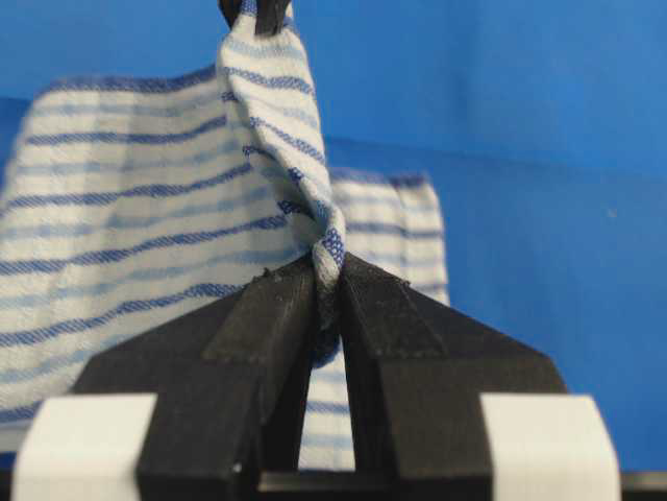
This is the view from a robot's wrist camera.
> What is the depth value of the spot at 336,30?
36.2 cm
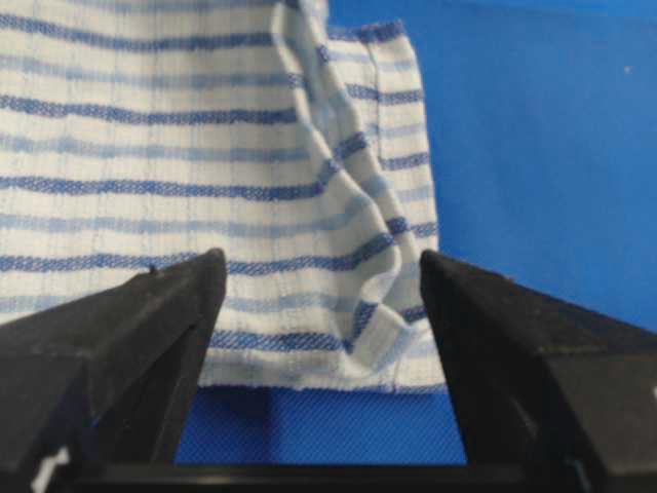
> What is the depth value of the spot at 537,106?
25.7 cm
